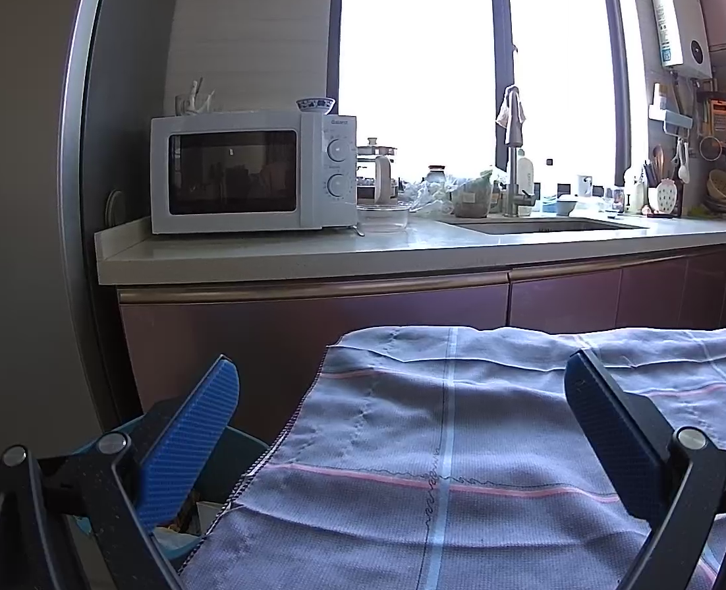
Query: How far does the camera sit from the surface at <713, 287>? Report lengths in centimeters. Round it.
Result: Around 100 cm
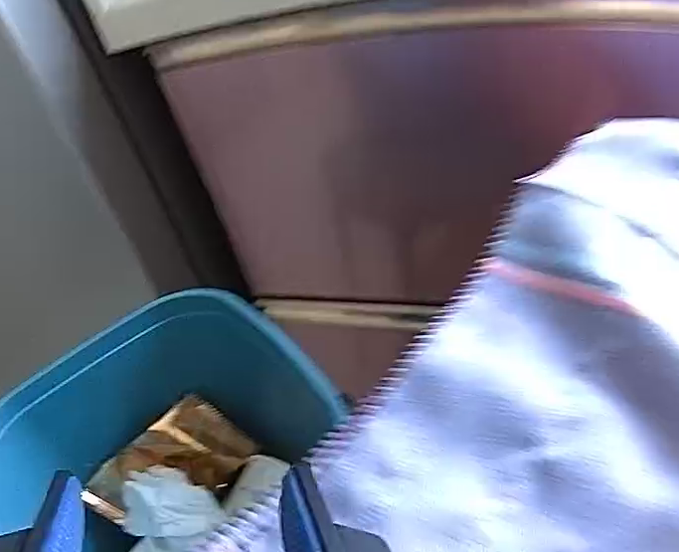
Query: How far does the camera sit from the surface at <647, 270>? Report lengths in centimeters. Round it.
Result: Around 21 cm
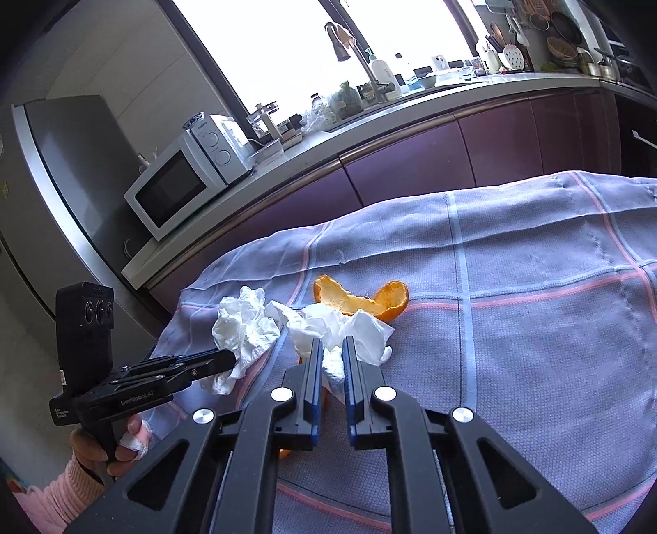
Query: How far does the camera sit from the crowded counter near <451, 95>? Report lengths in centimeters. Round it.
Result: Around 46 cm
